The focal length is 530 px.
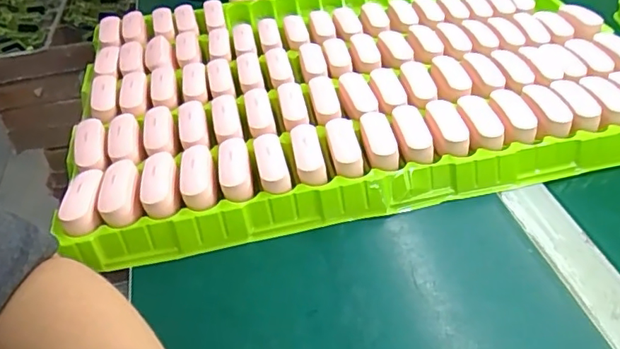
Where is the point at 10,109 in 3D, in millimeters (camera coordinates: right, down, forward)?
(-540, -117, 975)

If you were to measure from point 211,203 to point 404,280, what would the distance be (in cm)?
16.1

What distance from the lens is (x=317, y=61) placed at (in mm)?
561

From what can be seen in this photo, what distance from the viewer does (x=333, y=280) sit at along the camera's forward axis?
386 mm

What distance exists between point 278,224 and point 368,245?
0.074 m

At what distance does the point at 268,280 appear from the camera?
0.393m

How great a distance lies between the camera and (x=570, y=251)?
382mm

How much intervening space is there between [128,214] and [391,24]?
35.8 centimetres

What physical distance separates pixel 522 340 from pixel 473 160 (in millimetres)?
153

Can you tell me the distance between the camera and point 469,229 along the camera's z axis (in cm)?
40.5

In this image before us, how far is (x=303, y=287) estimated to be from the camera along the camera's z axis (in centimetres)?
38.4

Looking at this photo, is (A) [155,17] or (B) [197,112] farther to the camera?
(A) [155,17]

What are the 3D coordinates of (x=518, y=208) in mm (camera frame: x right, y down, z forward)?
(169, 28, 421)

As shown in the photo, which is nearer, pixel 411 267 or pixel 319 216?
pixel 411 267

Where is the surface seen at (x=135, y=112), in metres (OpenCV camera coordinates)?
(-0.168, -0.060, 0.516)

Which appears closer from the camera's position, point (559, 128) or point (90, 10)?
point (559, 128)

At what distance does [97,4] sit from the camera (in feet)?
3.460

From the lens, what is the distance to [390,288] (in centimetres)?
37.7

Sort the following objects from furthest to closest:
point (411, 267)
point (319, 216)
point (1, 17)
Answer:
point (1, 17)
point (319, 216)
point (411, 267)

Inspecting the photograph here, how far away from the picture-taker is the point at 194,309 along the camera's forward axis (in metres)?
0.380

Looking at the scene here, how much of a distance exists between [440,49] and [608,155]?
7.83 inches

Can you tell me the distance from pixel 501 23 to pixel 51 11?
862 mm

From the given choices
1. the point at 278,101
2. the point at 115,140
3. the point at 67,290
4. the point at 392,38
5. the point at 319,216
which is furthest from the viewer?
the point at 392,38
